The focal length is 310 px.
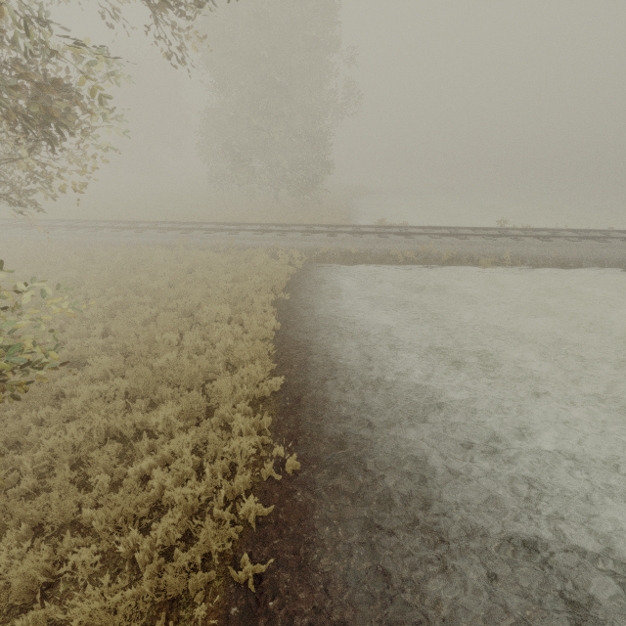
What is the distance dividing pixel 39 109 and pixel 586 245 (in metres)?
21.3

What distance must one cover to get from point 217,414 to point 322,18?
25501 mm

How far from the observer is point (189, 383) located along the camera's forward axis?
7.42m

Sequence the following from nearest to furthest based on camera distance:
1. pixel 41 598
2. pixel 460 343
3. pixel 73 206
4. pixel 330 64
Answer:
pixel 41 598, pixel 460 343, pixel 330 64, pixel 73 206

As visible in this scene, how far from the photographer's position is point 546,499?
5.31 m

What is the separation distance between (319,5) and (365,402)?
2497cm

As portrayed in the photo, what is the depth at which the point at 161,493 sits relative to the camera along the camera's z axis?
5188 millimetres

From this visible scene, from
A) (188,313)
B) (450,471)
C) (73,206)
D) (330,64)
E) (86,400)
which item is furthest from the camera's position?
(73,206)

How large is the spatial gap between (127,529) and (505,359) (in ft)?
31.0

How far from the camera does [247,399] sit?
7059 millimetres

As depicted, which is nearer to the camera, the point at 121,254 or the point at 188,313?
the point at 188,313

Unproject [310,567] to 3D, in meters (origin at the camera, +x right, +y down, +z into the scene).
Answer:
(-0.03, 3.53, 4.34)

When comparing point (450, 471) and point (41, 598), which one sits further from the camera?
point (450, 471)

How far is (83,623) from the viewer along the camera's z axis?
138 inches

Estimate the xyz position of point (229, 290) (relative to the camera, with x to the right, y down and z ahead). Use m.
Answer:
(-3.14, -0.83, 11.77)

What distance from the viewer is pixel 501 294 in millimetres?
13023

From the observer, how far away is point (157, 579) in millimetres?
4059

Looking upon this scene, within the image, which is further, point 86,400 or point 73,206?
point 73,206

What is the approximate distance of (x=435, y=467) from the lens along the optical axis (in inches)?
228

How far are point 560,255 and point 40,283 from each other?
771 inches

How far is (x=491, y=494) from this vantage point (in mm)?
5348
